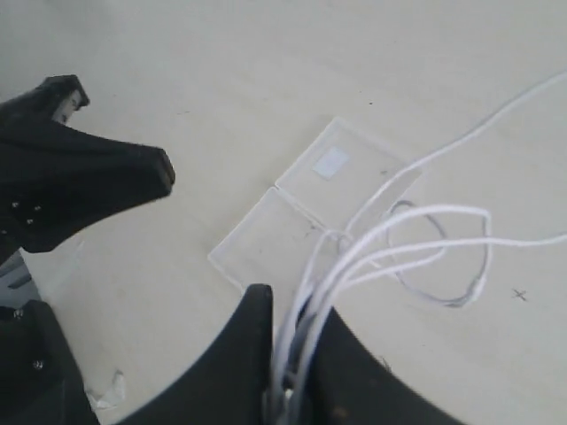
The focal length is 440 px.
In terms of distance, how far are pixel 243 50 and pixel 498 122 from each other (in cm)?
32.1

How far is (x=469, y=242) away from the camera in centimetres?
33.0

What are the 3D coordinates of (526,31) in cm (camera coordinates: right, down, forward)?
(22.3, -15.0, 40.2)

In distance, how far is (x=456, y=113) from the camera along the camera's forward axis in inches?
15.44

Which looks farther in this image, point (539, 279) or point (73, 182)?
point (539, 279)

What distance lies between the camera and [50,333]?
17.61 inches

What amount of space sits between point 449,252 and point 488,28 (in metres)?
0.229

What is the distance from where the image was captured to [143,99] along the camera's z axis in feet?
1.972

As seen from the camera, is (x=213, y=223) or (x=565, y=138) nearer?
(x=565, y=138)

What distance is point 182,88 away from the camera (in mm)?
576

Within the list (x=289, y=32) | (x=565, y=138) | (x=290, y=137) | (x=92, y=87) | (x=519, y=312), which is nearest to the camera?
(x=519, y=312)

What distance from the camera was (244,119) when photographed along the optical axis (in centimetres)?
50.0

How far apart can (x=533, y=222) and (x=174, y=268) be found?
0.323m

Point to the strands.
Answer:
(416, 217)

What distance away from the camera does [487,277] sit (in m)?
0.321

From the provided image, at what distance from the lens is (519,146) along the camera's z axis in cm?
35.6

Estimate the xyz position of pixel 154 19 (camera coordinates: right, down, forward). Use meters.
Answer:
(-0.198, -0.275, 0.684)

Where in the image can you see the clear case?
[266,243]

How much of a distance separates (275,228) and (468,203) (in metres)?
0.170
